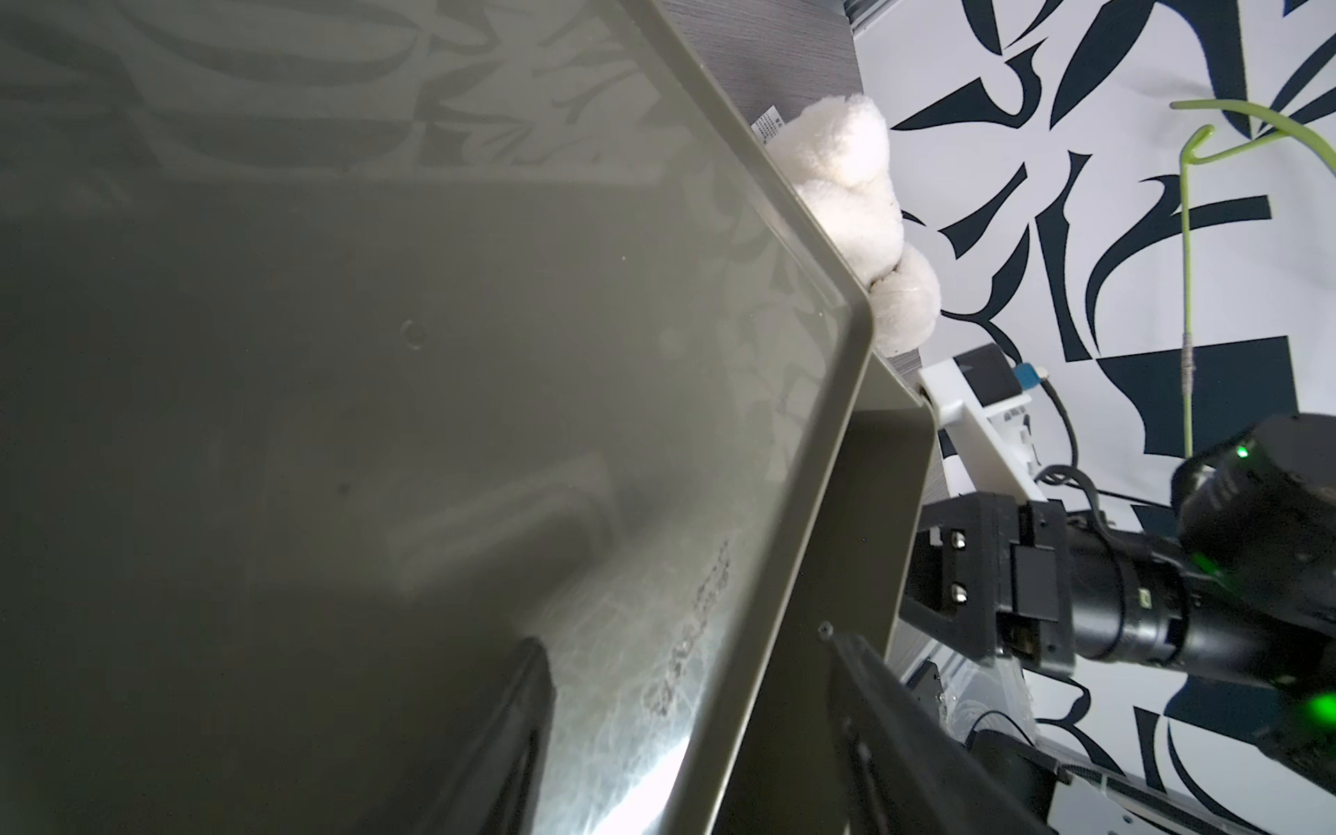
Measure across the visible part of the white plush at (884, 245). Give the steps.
Actual size ≈ 20.8 cm
Edges: (810, 105), (931, 332)
Size in pixels = √((931 - 810)² + (332 - 105)²) = 257 px
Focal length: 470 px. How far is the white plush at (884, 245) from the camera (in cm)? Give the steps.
Depth = focal length · actual size / size in pixels = 470 · 20.8 / 257 = 38.0 cm
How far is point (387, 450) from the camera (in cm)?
8.4
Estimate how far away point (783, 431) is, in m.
0.142
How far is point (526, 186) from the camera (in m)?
0.103
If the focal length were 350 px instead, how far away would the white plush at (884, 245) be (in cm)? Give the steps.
Depth = focal length · actual size / size in pixels = 350 · 20.8 / 257 = 28.3 cm
